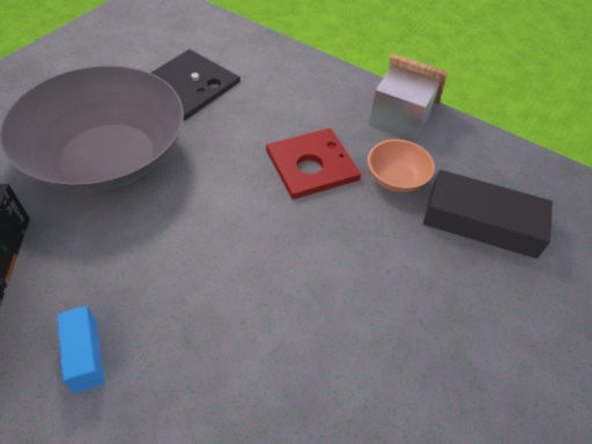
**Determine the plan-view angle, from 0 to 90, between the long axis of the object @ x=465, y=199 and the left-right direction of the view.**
20°

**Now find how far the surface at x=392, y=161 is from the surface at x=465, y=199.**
12 cm

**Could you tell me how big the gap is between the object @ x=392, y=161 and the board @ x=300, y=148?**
1 cm

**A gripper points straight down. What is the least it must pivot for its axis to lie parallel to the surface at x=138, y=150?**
90°

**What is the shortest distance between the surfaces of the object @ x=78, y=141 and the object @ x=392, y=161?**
23 cm

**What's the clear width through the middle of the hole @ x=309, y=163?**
3 cm

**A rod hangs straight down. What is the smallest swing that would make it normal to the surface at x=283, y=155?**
0°

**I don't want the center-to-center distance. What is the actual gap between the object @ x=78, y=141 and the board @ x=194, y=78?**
4 cm

